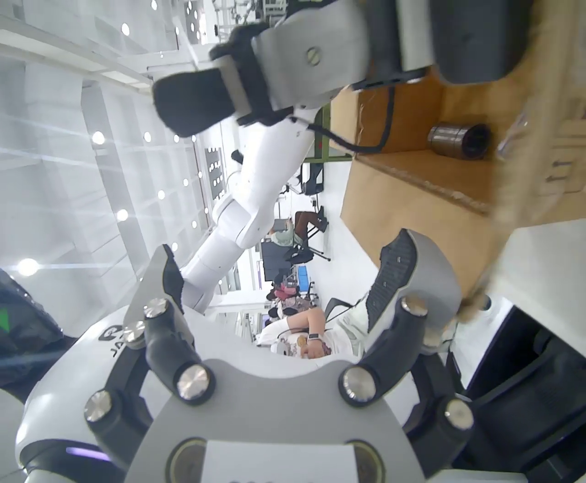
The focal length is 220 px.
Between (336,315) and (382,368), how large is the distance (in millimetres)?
1198

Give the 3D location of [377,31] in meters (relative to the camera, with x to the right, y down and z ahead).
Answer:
(0.045, -0.096, 0.095)

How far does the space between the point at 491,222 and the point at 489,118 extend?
0.236 m

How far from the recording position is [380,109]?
361mm

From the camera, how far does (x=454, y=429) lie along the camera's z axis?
0.056 metres

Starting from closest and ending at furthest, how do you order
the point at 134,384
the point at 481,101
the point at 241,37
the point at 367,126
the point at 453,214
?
the point at 134,384 < the point at 241,37 < the point at 453,214 < the point at 481,101 < the point at 367,126

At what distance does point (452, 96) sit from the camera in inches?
13.02

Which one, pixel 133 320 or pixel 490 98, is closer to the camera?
pixel 133 320

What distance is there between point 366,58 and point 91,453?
441mm

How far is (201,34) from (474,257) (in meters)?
7.445

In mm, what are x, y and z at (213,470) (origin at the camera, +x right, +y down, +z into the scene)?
(-14, 49, 43)

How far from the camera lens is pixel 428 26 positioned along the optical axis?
0.081 m

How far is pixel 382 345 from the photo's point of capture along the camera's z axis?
65 millimetres

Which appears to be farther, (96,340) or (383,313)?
(96,340)

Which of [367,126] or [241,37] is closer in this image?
[241,37]

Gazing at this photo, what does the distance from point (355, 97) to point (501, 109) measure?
0.684 feet

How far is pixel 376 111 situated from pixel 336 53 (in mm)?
309

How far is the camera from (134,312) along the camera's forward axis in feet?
0.271

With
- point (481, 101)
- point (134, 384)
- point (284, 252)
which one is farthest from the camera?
point (284, 252)

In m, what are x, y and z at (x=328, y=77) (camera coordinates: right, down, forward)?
(0.025, -0.088, 0.117)

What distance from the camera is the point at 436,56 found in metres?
0.085

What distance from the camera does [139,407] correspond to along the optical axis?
0.067 m

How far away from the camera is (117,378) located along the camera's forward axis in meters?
0.070
